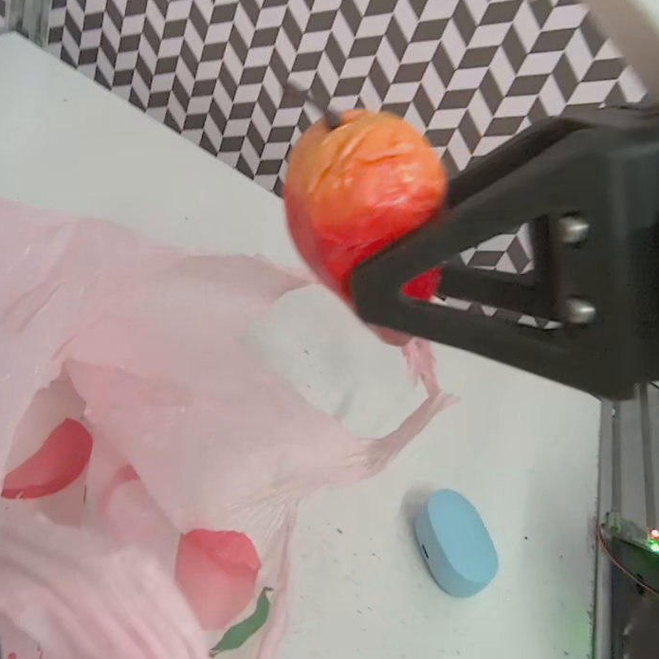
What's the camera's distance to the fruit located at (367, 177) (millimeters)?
178
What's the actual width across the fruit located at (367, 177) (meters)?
0.047
